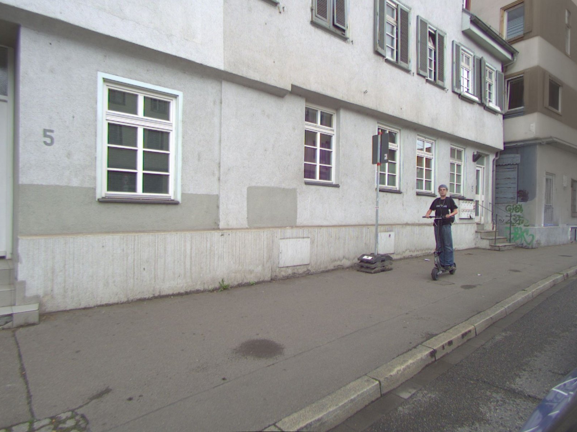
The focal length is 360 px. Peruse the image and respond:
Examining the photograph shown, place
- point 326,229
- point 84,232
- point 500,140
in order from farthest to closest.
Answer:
point 500,140, point 326,229, point 84,232

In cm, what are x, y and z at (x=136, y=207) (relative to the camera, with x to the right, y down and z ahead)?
(-222, -12, 513)

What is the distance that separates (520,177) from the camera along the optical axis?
14.0 meters

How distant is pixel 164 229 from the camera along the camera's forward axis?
536cm

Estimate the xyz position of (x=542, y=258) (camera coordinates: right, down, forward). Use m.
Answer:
(7.19, 1.16, 10.45)

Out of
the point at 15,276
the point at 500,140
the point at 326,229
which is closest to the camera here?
the point at 15,276

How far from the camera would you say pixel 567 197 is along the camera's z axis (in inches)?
578

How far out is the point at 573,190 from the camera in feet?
50.1

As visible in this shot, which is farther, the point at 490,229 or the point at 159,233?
the point at 490,229

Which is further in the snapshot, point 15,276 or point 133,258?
point 133,258

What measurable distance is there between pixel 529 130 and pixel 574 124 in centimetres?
287

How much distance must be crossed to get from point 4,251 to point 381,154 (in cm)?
692

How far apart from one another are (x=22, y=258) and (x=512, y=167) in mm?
15812

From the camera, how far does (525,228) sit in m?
13.9

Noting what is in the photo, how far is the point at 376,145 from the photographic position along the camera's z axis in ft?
26.4

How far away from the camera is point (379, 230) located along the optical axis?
8.90 meters

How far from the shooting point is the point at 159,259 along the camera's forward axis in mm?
5173

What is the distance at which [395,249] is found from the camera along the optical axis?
9361 millimetres

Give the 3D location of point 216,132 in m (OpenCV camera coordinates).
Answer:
(-1.22, -1.36, 5.97)

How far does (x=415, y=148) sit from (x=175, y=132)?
708cm

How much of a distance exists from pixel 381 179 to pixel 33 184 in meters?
7.53

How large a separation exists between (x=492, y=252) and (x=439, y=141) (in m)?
3.77

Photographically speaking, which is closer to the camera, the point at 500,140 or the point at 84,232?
the point at 84,232
